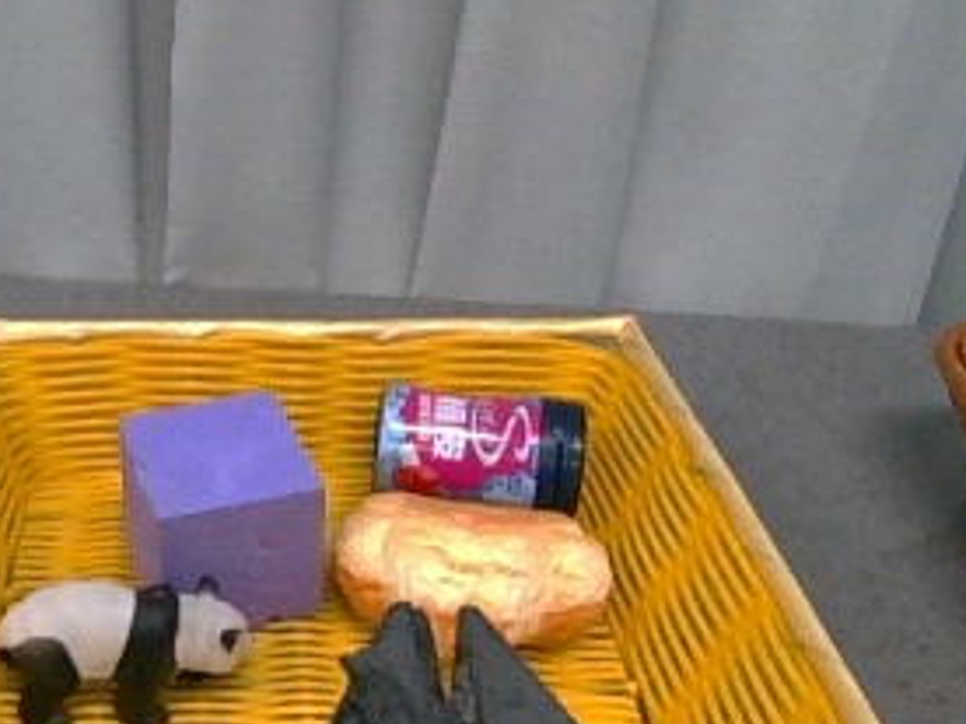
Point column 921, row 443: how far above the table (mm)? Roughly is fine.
about 0mm
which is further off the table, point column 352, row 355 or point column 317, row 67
point column 317, row 67
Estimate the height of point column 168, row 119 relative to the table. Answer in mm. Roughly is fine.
about 92mm
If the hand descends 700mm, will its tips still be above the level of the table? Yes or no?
no
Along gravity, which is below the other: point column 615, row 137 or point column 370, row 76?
point column 615, row 137
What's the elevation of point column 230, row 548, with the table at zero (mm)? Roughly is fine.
about 50mm
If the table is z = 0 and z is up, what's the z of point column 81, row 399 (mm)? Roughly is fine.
about 34mm
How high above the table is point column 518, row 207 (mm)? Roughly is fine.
about 55mm
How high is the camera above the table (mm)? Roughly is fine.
about 350mm
